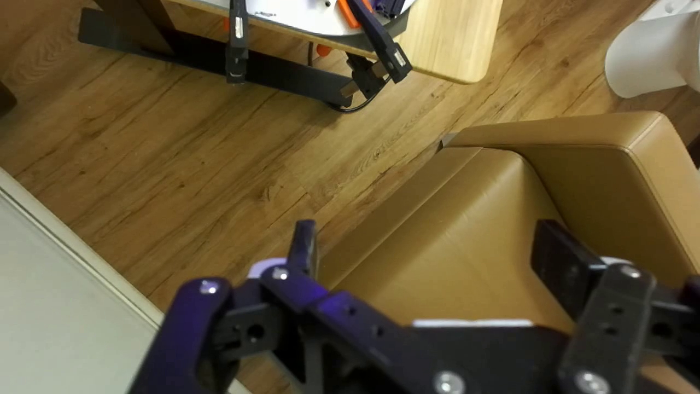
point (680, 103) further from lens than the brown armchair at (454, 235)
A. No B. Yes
B

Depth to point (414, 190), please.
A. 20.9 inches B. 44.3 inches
B

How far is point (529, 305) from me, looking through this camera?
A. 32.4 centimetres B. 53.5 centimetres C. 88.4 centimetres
C

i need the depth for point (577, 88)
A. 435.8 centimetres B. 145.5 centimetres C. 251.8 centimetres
B

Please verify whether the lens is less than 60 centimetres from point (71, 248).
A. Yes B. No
B

